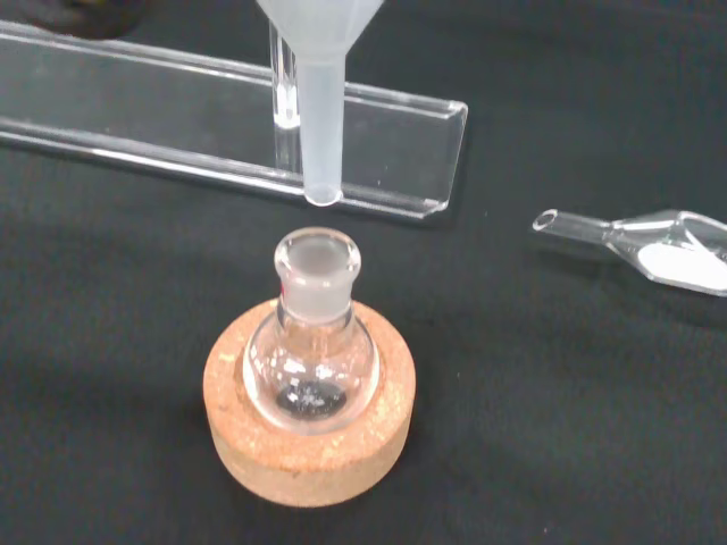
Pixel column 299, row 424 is 3.1 cm above the table.
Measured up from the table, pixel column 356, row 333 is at 5.0 cm.
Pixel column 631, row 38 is 0.0 cm above the table.
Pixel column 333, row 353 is 5.1 cm above the table.
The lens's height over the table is 24.5 cm.
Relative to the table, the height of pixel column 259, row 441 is 2.9 cm.
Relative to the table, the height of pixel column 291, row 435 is 2.9 cm.
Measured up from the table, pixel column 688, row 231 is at 2.1 cm.
